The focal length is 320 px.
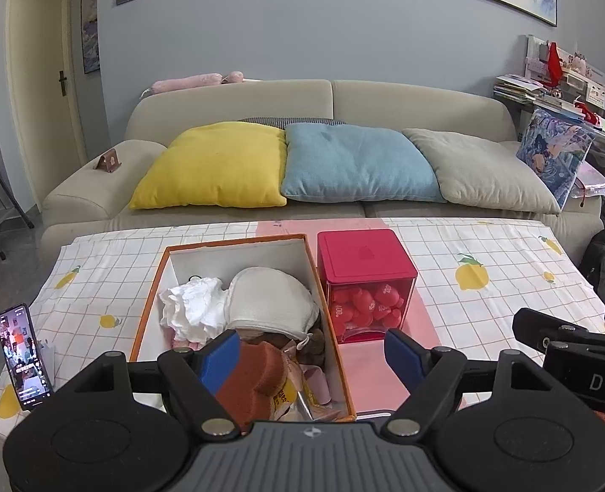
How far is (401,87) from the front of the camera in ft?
4.294

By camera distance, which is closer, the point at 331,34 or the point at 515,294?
the point at 515,294

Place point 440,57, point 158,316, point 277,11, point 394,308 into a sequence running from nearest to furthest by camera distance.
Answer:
point 158,316 → point 394,308 → point 277,11 → point 440,57

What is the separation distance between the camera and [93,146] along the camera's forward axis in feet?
7.858

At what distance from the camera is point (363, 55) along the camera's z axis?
133.6 cm

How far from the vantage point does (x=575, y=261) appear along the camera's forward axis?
2.800ft

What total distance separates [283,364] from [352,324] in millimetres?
135

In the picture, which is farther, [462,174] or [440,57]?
[440,57]

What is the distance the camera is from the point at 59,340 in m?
0.419

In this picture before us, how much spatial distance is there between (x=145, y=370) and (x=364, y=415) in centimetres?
32.7

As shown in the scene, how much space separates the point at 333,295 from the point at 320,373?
0.324 ft

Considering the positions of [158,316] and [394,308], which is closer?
[158,316]

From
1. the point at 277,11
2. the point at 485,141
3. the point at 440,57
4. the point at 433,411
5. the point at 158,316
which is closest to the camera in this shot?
the point at 433,411

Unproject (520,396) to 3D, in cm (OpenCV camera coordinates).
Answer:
(5.5, 3.7, 5.9)

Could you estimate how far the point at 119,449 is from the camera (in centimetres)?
4.6

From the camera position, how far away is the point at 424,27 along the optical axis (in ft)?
4.069

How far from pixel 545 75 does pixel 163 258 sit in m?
2.054

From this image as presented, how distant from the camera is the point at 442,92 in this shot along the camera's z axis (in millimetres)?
1314

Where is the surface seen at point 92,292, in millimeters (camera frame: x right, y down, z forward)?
(-418, 87, 525)

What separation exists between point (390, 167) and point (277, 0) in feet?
3.646

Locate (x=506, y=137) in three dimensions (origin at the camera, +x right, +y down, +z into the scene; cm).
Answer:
(105.5, -58.0, 133.3)

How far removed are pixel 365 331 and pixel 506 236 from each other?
506 millimetres

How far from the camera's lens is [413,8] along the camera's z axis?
1.185 m
